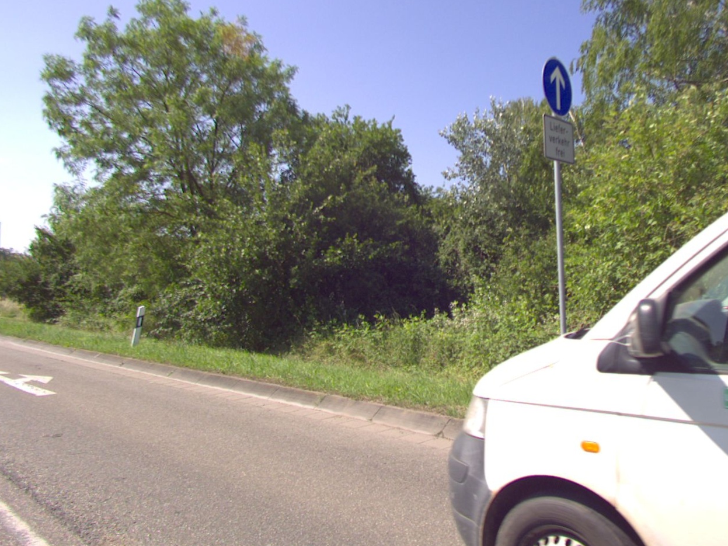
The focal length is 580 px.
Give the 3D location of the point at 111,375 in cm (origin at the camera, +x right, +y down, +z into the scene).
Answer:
(-440, 175, 1081)

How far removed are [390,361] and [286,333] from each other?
4.40 m

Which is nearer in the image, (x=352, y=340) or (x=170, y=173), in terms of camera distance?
(x=352, y=340)

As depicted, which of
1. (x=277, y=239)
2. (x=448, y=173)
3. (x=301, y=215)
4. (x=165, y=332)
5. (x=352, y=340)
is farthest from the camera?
(x=448, y=173)

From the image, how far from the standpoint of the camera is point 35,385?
9.76m

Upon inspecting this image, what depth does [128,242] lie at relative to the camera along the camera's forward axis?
16.7m

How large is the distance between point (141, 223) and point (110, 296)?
969cm

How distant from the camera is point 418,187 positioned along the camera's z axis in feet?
75.8

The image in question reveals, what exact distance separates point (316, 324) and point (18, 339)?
955 centimetres

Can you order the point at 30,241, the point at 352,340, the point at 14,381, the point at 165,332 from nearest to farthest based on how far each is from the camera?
1. the point at 14,381
2. the point at 352,340
3. the point at 165,332
4. the point at 30,241

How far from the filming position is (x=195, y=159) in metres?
16.3

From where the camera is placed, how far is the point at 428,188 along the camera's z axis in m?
25.6

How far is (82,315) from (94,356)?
15.4 meters

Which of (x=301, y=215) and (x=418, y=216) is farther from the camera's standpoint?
(x=418, y=216)

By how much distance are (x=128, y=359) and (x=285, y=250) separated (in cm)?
445

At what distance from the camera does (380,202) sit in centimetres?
1958

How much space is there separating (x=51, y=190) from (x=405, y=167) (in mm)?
14359

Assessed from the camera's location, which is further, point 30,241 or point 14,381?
point 30,241

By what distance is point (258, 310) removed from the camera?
15.4m

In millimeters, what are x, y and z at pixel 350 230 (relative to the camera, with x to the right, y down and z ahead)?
(-405, -1284, 18209)

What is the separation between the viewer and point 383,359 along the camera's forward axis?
37.1 ft

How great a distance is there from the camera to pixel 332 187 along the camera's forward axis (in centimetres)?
1949

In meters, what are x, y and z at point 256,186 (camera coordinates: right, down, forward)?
(-2.79, -2.20, 15.76)
